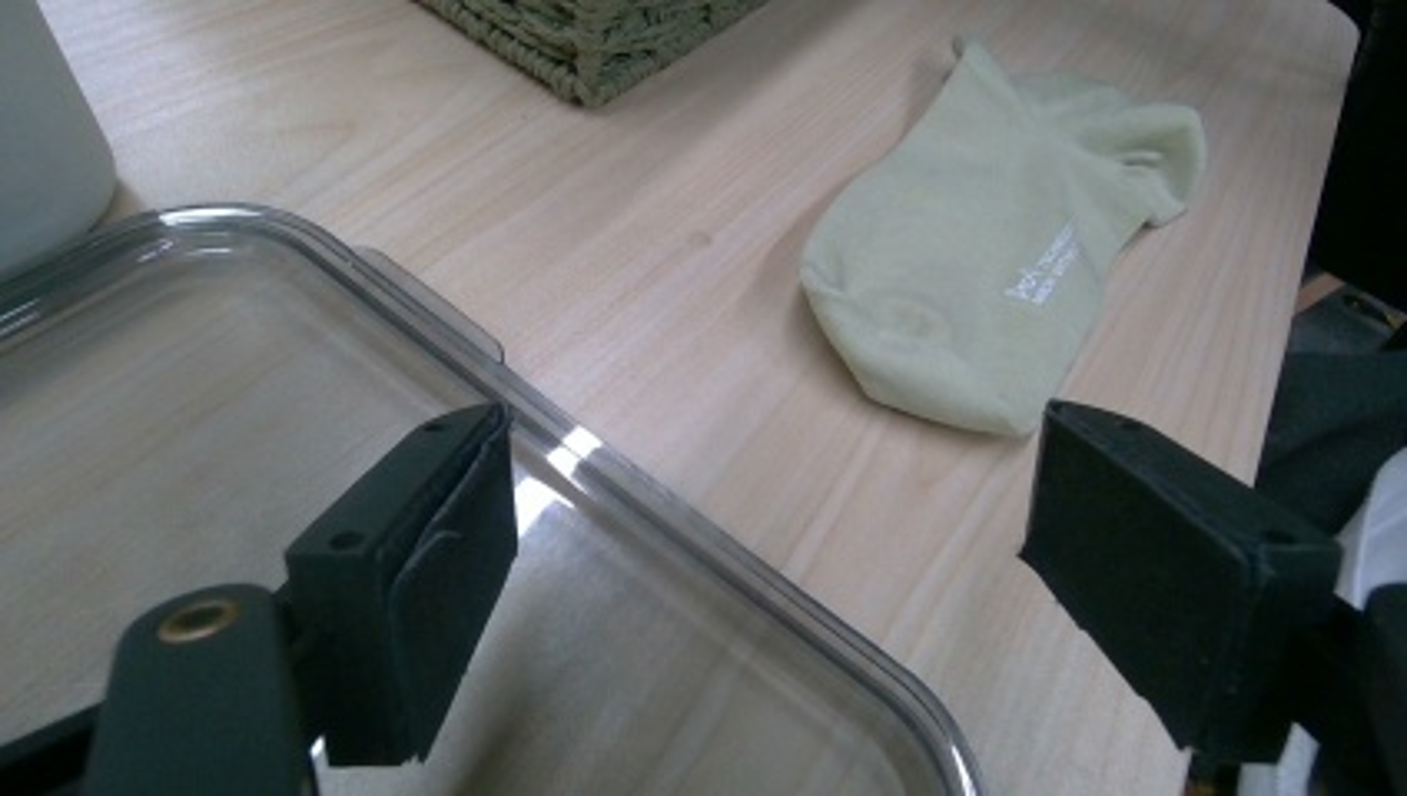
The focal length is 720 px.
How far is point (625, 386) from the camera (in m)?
0.16
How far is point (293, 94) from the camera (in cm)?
18.4
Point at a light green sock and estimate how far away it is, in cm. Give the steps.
Position in the image: (997, 263)
Edge pixels: (887, 155), (1101, 301)
Apparent size = sqrt((1101 - 887)^2 + (301 - 155)^2) = 259 px
Actual size: about 7.6 cm
Distance from the camera = focal length * actual size / apparent size = 720 * 7.6 / 259 = 21.1 cm
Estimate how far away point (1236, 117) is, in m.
0.29
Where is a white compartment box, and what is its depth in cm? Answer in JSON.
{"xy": [34, 134], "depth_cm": 12.9}
